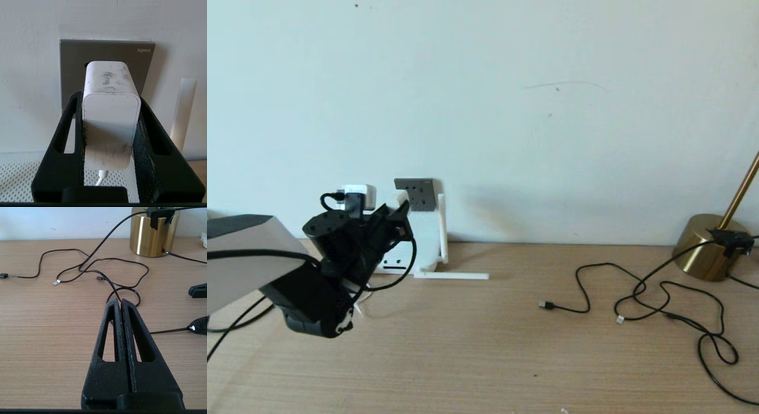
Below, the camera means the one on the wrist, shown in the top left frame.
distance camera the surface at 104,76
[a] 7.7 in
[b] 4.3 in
b
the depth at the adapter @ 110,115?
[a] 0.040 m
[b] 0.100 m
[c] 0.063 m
b
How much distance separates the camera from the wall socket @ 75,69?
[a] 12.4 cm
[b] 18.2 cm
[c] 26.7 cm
b
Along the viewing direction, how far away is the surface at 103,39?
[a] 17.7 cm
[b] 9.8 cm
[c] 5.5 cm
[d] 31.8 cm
a
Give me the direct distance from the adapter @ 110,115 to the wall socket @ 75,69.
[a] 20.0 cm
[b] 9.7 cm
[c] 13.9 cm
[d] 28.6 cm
b
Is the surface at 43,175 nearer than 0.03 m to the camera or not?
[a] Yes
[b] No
b
